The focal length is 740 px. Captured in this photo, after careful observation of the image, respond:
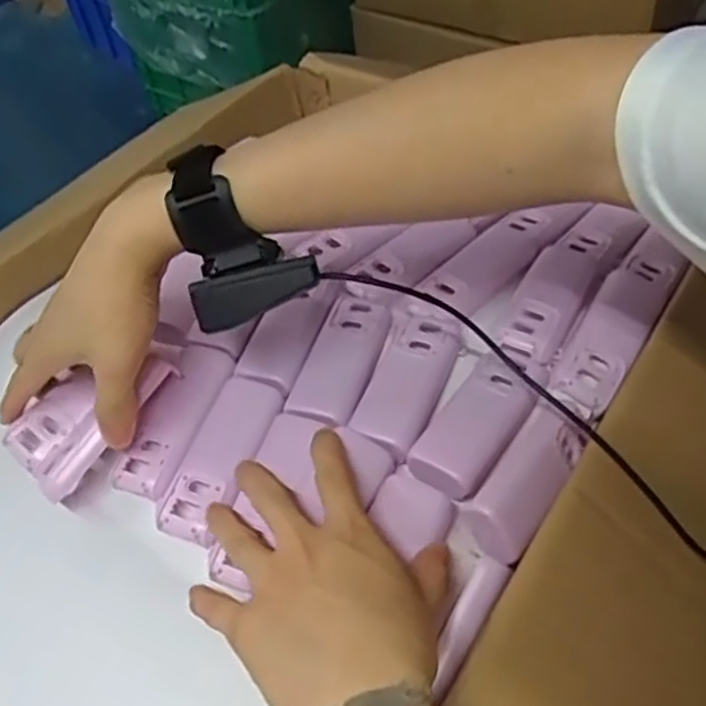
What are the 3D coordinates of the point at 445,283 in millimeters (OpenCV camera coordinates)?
(64, -48, 518)

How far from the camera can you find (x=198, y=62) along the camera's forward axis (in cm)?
162.8

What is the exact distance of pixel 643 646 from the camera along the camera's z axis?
374mm

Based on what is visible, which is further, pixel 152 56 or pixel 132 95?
pixel 132 95

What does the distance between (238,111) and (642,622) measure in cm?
51.9

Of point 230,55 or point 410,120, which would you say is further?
point 230,55

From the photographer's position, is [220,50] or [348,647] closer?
[348,647]

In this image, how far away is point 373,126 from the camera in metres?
0.34

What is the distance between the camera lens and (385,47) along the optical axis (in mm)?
1524

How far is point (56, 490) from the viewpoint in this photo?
1.429 feet

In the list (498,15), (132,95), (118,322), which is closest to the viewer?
(118,322)

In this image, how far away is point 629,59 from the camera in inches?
12.37

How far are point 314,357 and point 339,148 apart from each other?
159 mm

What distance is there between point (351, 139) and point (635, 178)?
0.13 m

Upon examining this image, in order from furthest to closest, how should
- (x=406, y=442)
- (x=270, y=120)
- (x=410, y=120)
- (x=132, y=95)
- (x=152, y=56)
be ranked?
(x=132, y=95)
(x=152, y=56)
(x=270, y=120)
(x=406, y=442)
(x=410, y=120)

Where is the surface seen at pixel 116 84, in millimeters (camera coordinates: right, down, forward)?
(-660, -748, 2074)

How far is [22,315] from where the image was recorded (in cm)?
53.3

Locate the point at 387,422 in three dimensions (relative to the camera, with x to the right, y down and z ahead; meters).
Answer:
(0.020, 0.041, 0.440)

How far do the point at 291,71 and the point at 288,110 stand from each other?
0.04 metres

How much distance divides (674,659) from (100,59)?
2.19 m

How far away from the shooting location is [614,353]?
18.69 inches

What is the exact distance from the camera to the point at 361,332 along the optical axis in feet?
1.60

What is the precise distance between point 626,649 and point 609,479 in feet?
0.27
